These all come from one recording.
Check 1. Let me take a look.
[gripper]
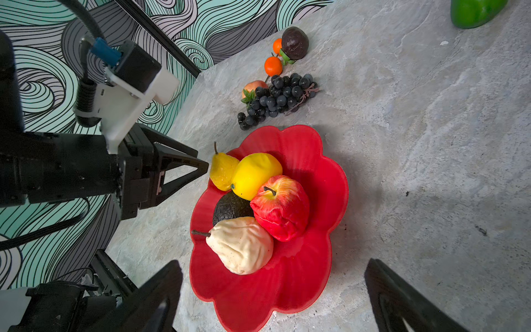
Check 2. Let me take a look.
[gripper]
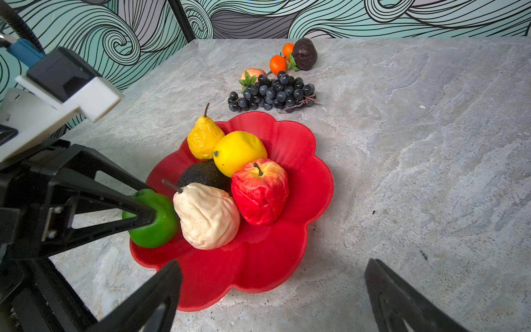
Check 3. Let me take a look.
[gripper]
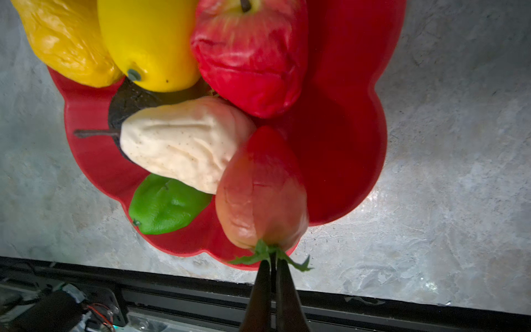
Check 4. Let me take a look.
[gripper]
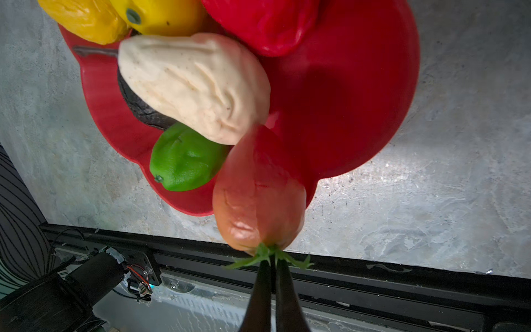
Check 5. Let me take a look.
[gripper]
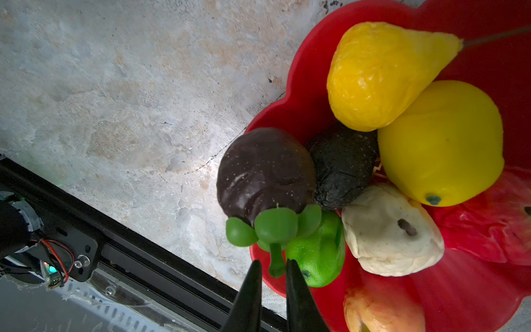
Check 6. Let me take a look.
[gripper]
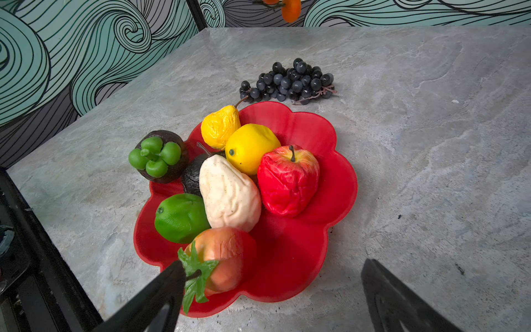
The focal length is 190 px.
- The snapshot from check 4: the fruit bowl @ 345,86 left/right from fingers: Right 5 centimeters.
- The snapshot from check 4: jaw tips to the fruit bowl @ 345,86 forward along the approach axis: 6 centimeters.
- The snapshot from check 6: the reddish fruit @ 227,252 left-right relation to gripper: Left.
